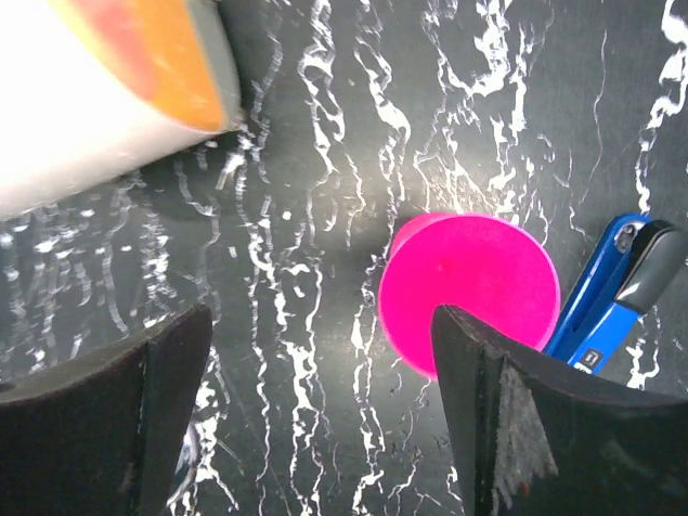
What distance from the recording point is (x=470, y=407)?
0.11 meters

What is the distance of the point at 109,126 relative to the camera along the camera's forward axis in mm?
200

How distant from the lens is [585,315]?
0.33 m

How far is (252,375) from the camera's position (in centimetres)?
39.4

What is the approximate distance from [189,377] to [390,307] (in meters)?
0.11

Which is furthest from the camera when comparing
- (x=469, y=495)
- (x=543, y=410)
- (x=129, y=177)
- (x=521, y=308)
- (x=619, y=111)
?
(x=129, y=177)

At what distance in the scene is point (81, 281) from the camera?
401mm

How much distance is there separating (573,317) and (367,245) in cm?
17.8

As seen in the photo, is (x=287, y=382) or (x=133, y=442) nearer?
(x=133, y=442)

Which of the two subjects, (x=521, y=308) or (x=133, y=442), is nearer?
(x=133, y=442)

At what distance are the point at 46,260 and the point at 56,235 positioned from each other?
2.8 centimetres

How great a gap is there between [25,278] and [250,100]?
27.8cm

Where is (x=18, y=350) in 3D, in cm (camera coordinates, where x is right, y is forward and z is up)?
(-32.2, 41.7, -9.2)

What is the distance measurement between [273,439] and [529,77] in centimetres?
38.6

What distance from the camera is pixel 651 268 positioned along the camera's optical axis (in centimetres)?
29.2

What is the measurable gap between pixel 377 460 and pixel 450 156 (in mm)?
279

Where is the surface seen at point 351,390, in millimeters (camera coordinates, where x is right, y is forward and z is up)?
(7, 385, -120)

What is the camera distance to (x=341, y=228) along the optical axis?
368mm

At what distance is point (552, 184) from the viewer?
34.5 centimetres

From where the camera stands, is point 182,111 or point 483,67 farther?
point 483,67

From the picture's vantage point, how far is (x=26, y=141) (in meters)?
0.20

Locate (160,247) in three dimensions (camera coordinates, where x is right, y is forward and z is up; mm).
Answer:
(-167, 388, 9)

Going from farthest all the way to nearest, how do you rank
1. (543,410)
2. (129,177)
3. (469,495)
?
(129,177) → (469,495) → (543,410)
